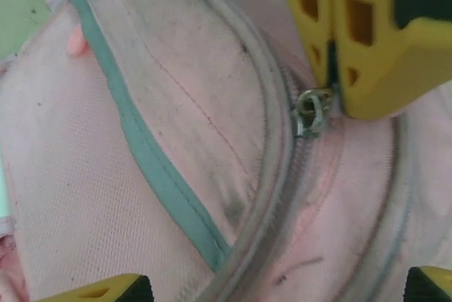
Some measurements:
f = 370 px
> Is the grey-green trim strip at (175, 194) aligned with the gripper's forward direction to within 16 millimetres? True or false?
false
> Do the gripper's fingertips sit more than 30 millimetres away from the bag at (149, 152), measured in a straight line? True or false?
true
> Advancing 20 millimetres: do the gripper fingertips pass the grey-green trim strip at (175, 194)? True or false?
false
